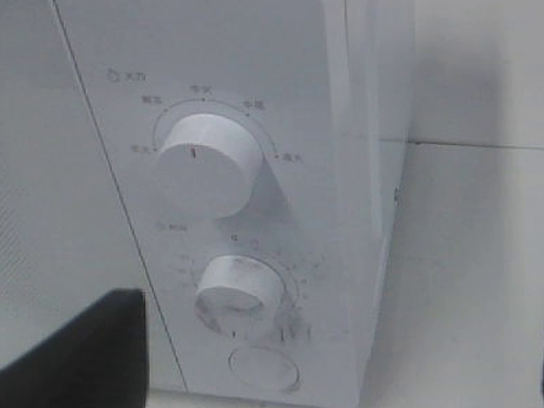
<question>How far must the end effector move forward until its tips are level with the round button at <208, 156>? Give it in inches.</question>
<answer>5.0 in along the approach axis.</answer>
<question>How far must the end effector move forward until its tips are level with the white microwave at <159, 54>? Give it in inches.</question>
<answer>5.4 in along the approach axis.</answer>
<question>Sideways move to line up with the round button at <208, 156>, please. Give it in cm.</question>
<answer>I'd say 4.7 cm left.</answer>
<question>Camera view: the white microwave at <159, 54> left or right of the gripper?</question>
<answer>The answer is left.</answer>
